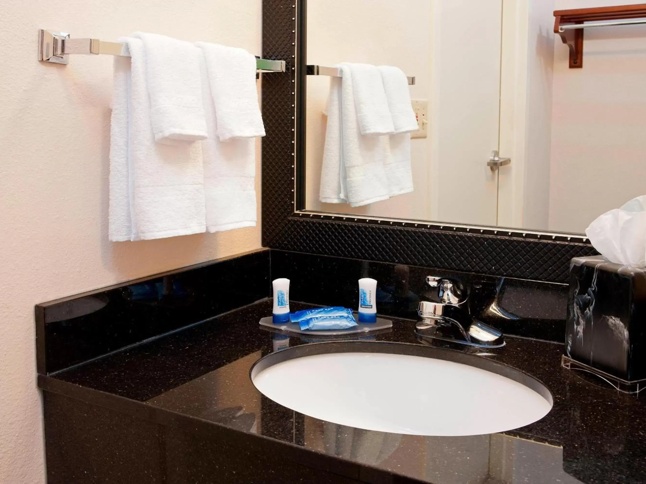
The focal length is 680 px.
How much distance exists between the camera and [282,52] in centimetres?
148

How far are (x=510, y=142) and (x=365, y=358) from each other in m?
0.49

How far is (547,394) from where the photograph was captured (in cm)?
102

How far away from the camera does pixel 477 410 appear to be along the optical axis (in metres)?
1.14

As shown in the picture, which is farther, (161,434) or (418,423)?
(418,423)

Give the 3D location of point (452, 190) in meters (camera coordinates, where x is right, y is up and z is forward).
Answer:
(0.26, 0.10, 1.34)

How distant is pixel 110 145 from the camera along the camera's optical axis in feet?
3.78

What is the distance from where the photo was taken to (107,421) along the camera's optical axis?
1.04 meters

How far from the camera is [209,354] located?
1200mm

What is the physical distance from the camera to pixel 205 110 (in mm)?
1199

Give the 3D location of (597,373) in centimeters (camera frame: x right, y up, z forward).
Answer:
(43, -20, 105)

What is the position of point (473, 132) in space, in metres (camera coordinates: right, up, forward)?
(0.29, 0.21, 1.32)

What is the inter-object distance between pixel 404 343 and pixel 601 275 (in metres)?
0.38

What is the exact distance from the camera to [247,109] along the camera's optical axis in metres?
1.24

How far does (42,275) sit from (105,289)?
4.7 inches

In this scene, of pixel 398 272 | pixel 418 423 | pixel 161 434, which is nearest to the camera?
pixel 161 434

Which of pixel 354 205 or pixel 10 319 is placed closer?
pixel 10 319

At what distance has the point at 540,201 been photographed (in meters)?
1.24

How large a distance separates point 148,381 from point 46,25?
1.85 feet

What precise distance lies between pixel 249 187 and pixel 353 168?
0.25 metres

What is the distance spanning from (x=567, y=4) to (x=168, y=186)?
0.77 metres

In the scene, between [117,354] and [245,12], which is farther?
[245,12]

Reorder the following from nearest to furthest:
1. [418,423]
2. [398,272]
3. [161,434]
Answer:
1. [161,434]
2. [418,423]
3. [398,272]
